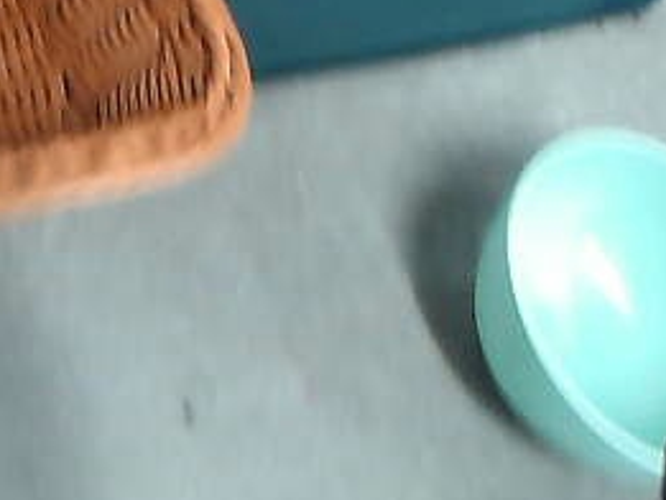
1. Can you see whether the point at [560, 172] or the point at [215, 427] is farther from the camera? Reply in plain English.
the point at [560, 172]
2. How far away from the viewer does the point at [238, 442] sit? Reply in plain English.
Its depth is about 35.9 cm.
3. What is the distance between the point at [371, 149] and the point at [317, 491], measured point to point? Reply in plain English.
About 13.3 cm.
